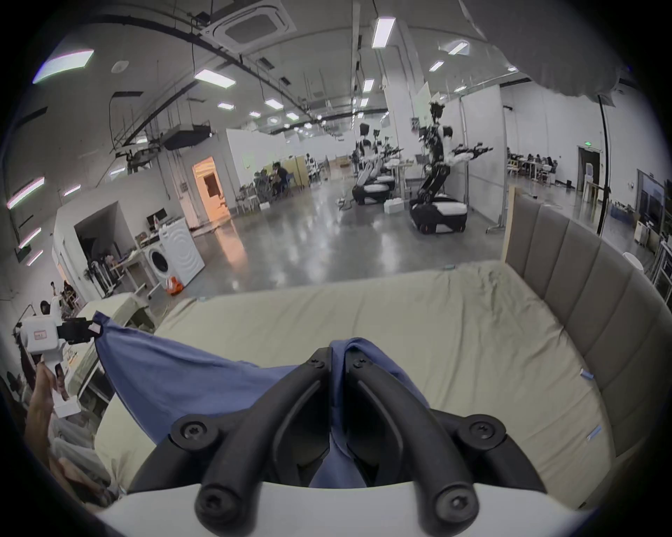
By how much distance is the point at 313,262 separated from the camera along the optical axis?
7.261ft

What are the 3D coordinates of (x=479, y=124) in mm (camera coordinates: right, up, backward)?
(1855, 1861, -1666)

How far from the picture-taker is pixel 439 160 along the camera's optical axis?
1.86m

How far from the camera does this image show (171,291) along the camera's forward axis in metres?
2.11

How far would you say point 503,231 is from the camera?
1913mm

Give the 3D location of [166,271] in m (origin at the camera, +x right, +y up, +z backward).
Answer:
(-2.406, -0.035, -2.156)

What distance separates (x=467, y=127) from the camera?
78.21 inches

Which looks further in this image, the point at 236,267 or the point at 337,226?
the point at 337,226

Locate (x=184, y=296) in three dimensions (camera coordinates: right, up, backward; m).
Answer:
(-1.970, -0.364, -2.091)

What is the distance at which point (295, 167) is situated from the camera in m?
6.55

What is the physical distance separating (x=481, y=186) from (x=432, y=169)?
3.196 ft

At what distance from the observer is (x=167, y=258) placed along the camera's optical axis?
6.683 ft

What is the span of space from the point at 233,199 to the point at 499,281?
297.97 inches

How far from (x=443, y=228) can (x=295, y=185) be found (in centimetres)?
613.2

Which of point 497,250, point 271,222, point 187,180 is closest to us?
point 497,250

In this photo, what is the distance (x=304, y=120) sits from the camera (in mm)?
6206

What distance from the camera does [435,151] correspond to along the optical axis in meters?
1.81

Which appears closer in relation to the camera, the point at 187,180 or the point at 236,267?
the point at 236,267

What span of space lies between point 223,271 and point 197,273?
592mm

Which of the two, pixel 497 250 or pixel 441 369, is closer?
pixel 441 369

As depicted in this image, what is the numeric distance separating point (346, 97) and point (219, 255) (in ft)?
23.63

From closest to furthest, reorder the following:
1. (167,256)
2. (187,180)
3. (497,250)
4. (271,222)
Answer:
(497,250)
(167,256)
(271,222)
(187,180)

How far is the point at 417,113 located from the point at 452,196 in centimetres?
297.9
